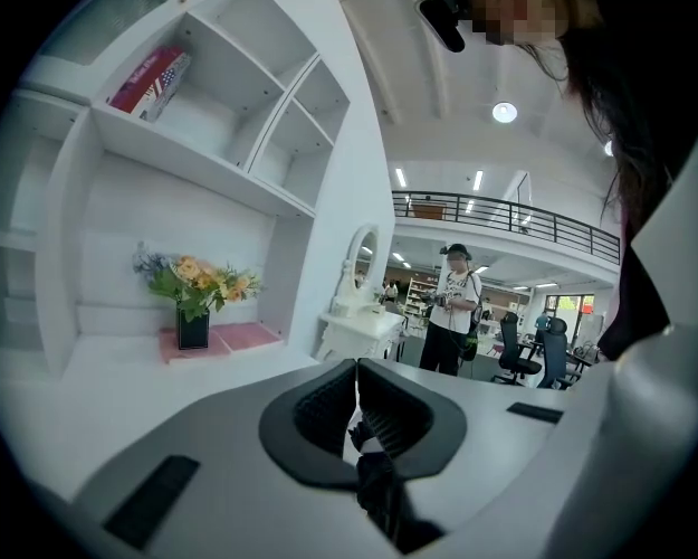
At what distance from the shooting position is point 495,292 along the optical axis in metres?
4.78

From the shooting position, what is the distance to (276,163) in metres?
0.62

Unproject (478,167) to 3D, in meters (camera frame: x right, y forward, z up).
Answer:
(3.530, 3.412, 3.082)

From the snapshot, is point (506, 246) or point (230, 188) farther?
point (506, 246)

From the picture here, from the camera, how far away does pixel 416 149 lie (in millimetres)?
3734

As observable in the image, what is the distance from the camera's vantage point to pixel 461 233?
328.7 centimetres

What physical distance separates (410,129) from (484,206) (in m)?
2.86

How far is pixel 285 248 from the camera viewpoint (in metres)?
0.66

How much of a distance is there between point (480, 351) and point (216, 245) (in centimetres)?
583.0

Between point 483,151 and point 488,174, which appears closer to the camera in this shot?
point 483,151

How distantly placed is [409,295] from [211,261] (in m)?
5.51

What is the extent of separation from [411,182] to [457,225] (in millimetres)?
2196

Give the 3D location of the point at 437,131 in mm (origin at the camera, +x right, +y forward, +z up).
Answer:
(2348, 3333, 3980)

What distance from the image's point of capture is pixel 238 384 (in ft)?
1.10

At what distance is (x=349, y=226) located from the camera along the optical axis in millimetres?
1255

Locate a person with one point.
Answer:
(451, 310)

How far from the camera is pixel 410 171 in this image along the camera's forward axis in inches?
171.33

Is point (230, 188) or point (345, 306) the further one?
point (345, 306)
